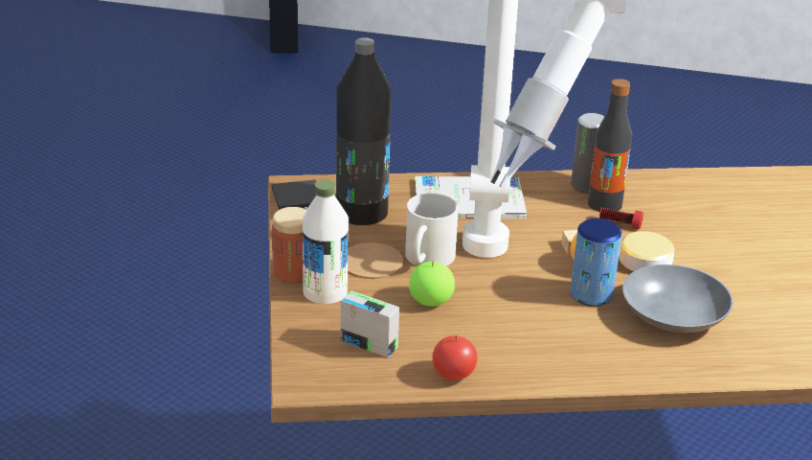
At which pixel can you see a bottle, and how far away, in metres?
[363,138], 2.073 metres

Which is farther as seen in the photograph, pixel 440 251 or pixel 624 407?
pixel 440 251

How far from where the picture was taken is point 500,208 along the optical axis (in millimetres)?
2064

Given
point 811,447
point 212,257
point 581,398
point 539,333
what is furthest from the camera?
point 212,257

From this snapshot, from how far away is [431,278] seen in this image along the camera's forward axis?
1.929 metres

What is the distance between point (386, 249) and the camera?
209.1cm

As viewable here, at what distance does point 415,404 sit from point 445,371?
0.206 feet

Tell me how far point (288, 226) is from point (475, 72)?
9.962 ft

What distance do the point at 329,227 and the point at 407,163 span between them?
239.5cm

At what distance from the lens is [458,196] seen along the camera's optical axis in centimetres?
223.1

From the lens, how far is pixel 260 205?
4.018 meters

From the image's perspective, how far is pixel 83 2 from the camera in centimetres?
535.0

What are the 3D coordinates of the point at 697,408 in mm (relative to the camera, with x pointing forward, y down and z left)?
(3250, 448, -731)

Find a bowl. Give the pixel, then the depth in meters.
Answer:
(677, 297), 2.002 meters

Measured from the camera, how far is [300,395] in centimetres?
177.8

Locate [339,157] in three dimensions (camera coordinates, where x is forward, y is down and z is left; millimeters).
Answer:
(2115, -118, 109)

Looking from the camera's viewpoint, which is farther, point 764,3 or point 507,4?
point 764,3

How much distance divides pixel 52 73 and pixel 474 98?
5.097 ft

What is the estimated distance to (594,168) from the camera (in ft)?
7.203
